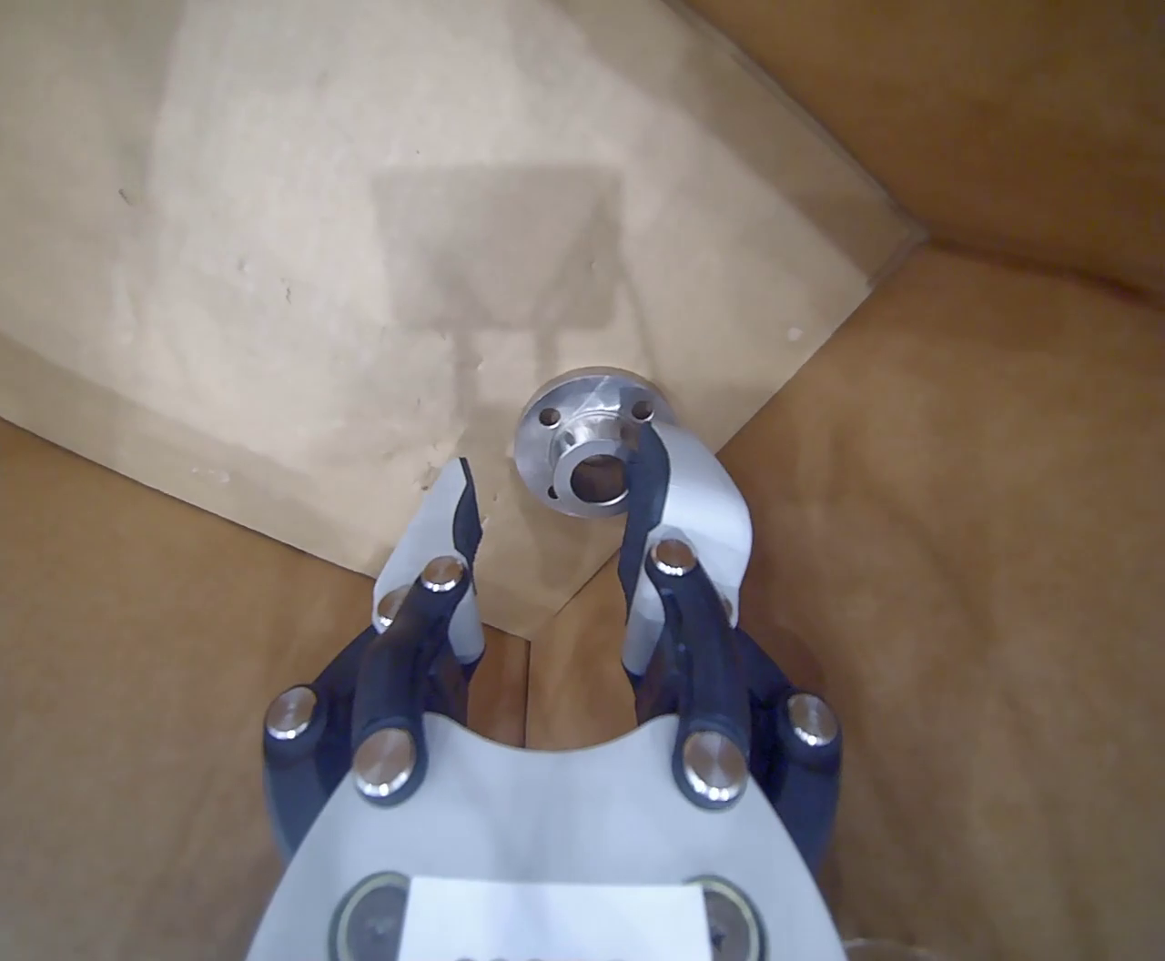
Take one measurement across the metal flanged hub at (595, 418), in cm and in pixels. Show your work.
True size ≈ 5.3 cm
Edge pixels: (548, 506), (622, 371)
Apparent size = √((622 - 548)² + (506 - 371)²) = 154 px
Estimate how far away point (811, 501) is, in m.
0.109
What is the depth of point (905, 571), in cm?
8.1
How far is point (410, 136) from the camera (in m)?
0.105
